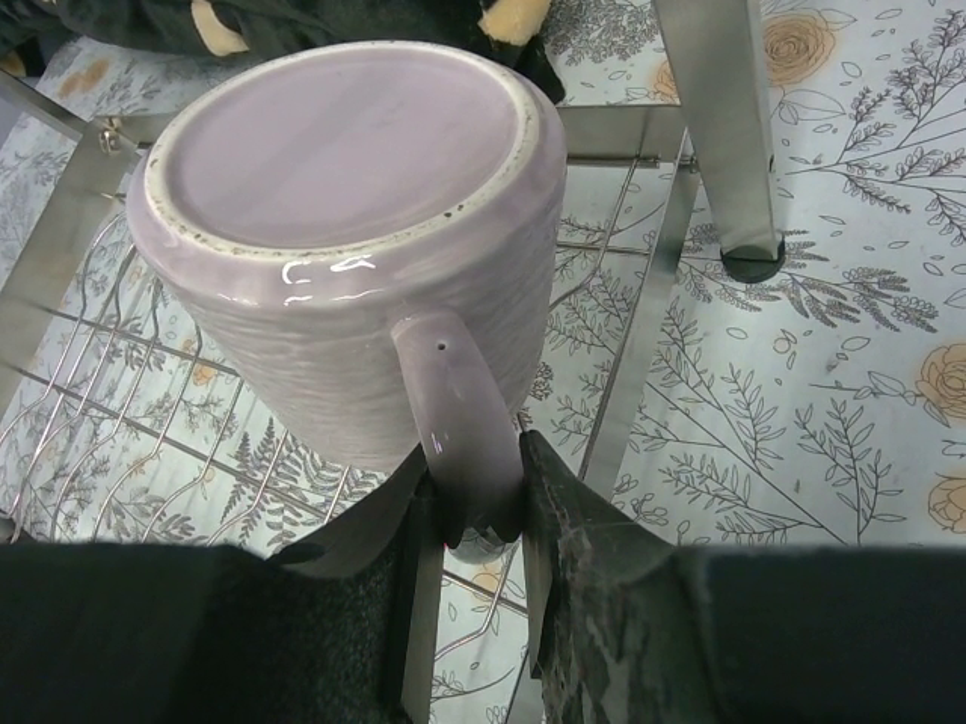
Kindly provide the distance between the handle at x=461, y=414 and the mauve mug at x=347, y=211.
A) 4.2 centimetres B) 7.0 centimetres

A

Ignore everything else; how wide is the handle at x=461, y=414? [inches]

0.6 inches.

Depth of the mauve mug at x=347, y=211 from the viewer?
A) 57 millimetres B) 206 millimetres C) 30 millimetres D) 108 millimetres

D

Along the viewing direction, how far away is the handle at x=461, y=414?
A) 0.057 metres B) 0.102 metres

B

